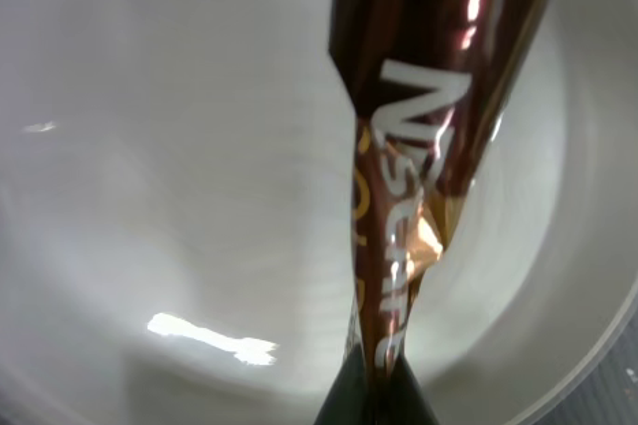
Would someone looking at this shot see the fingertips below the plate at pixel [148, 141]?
Yes.

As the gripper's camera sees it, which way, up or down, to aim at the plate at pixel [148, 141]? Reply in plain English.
Pointing the TCP at the plate means moving it in the image up.

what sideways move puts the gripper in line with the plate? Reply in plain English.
Centering the tool tip on the plate calls for a sideways translation of 0.059 m to the left.

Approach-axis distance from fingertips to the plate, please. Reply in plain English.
Depth-wise, along the approach, the plate lies in front of the fingers by 0.038 m.

